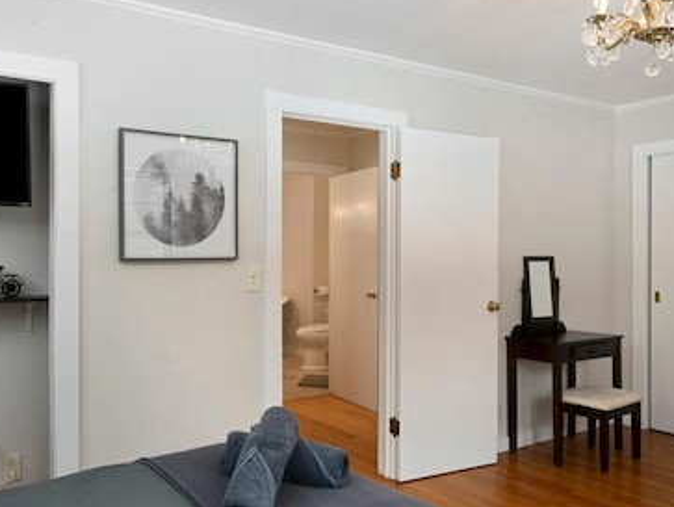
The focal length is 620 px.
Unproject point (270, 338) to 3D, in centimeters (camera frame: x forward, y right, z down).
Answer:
(309, -35, 43)

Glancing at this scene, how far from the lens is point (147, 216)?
2693 millimetres

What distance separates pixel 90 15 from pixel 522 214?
301cm

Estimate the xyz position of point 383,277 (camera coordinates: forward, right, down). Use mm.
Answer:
(3633, 256, 140)

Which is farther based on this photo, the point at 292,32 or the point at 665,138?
the point at 665,138

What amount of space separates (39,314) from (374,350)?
288cm

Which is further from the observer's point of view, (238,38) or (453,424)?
(453,424)

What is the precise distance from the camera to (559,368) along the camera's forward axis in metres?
3.98

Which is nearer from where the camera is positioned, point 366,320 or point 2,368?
point 2,368

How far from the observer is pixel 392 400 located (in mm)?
3614

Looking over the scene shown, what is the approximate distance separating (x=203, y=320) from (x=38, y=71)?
1.30 m

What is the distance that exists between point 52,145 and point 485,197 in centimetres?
255

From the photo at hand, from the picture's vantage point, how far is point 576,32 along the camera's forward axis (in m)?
3.26

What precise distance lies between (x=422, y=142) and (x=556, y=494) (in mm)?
2064

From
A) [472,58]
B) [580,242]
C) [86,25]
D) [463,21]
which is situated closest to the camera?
[86,25]

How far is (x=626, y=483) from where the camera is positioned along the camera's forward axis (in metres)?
3.66

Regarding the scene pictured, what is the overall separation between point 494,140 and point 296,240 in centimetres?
327

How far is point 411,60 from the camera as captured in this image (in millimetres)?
3645

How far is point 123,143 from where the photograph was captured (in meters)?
2.62

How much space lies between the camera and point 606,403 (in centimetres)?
387

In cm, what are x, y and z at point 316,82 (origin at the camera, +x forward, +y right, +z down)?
(328, -12, -91)

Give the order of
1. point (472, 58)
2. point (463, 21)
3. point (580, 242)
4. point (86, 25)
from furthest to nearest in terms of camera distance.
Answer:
1. point (580, 242)
2. point (472, 58)
3. point (463, 21)
4. point (86, 25)

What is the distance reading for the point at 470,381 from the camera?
152 inches
